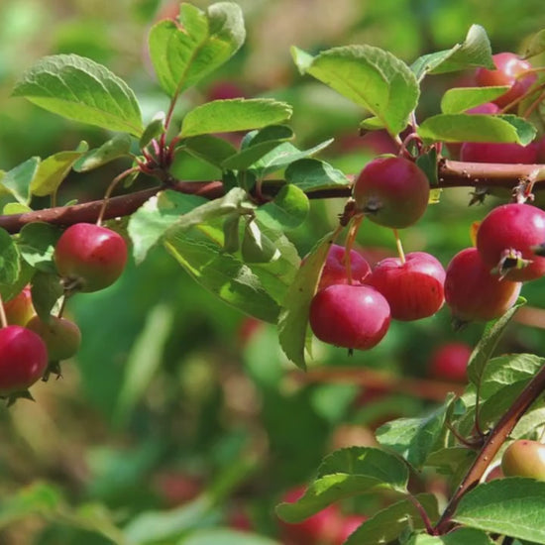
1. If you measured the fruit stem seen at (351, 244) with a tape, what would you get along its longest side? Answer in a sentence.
I'd put the fruit stem seen at (351, 244) at 2.3 centimetres.
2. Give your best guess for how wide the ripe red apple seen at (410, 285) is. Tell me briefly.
Approximately 2.5 centimetres.
